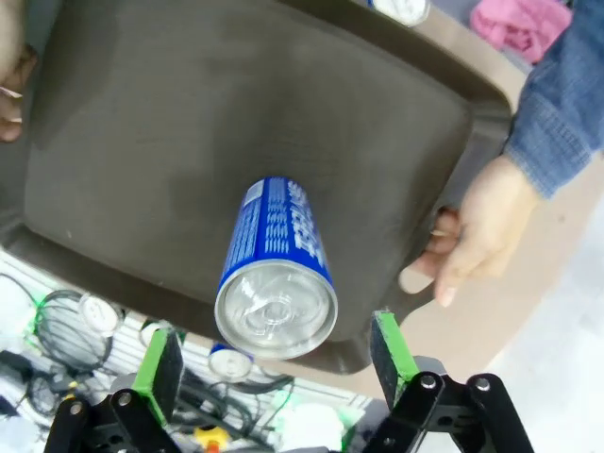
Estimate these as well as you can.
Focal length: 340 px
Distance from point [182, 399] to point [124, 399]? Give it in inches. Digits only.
30.1
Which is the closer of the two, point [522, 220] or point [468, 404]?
point [468, 404]
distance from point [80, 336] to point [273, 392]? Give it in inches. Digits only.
19.4
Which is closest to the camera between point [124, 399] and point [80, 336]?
point [124, 399]
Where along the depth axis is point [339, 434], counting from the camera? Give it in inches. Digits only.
29.3
